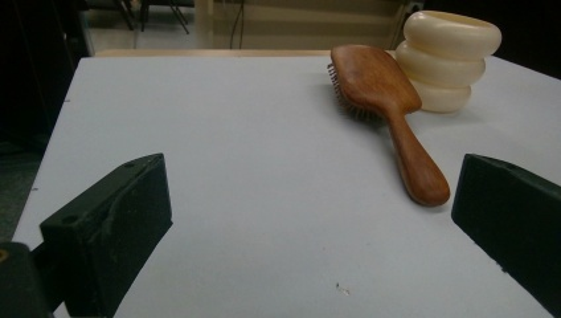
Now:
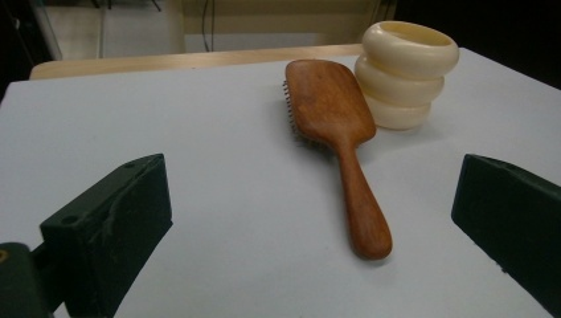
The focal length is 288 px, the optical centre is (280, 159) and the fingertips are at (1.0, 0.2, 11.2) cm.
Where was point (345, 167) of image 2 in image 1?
[397, 128]
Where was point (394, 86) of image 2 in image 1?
[437, 67]
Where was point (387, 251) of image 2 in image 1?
[446, 196]
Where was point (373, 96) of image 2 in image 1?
[415, 78]
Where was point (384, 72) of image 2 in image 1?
[427, 53]
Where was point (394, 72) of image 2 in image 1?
[438, 52]
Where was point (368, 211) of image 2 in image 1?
[424, 162]
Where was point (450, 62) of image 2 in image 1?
[493, 43]
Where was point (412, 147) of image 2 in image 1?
[454, 127]
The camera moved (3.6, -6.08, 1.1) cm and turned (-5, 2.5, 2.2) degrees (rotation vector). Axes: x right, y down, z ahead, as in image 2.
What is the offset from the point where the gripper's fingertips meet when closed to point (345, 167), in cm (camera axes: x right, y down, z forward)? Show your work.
Same point in image 1: (397, 128)
Lens distortion: small
Without the rotation = (397, 128) rotated by (5, -2.5, -2.2) degrees = (382, 99)
Parallax in y = 99 - 167 = -68 px
Pixels from centre = 99 - 159 = -60 px
Depth = (focal length * move down - pixels from centre * move ahead) / parallax = (288 * (-6.08) - (-60) * 1.1) / (-68) = (-1751.04 - (-66)) / (-68) = -1685.04 / (-68) = 24.8 cm
Right of the camera = (x - centre x) * depth / focal length = (345 - 280) * 24.8 / 288 = 5.6 cm
Down from the camera = (y - centre y) * depth / focal length = (167 - 159) * 24.8 / 288 = 0.7 cm
Offset = (right, down, depth) - fingertips = (5.6, 0.7, 24.8) - (1.0, 0.2, 11.2) = (4.6, 0.5, 13.6) cm
Between the fingers? no
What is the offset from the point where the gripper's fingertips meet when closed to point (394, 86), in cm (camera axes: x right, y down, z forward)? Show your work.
Same point in image 1: (437, 67)
Lens distortion: small
Without the rotation = (437, 67) rotated by (5, -2.5, -2.2) degrees = (422, 35)
Parallax in y = 35 - 86 = -51 px
Pixels from centre = 35 - 159 = -124 px
Depth = (focal length * move down - pixels from centre * move ahead) / parallax = (288 * (-6.08) - (-124) * 1.1) / (-51) = (-1751.04 - (-136.4)) / (-51) = -1614.64 / (-51) = 31.7 cm
Right of the camera = (x - centre x) * depth / focal length = (394 - 280) * 31.7 / 288 = 12.5 cm
Down from the camera = (y - centre y) * depth / focal length = (86 - 159) * 31.7 / 288 = -8.0 cm
Offset = (right, down, depth) - fingertips = (12.5, -8.0, 31.7) - (1.0, 0.2, 11.2) = (11.5, -8.2, 20.5) cm
Between the fingers? no
